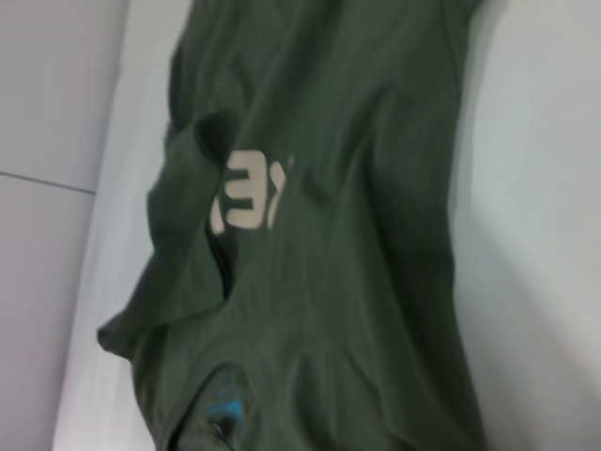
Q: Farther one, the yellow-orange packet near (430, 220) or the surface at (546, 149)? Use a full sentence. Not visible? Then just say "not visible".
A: not visible
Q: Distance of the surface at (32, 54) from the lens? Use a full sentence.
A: The image puts the surface at (32, 54) at a depth of 90.9 cm.
